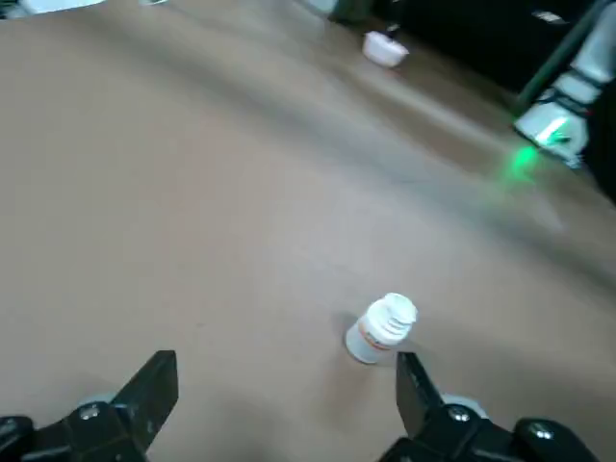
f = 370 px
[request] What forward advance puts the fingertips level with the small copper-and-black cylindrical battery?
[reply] I can't see the small copper-and-black cylindrical battery here.
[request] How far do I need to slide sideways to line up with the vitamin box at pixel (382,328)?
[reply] Centering the tool tip on the vitamin box at pixel (382,328) calls for a sideways translation of 2.3 in right.
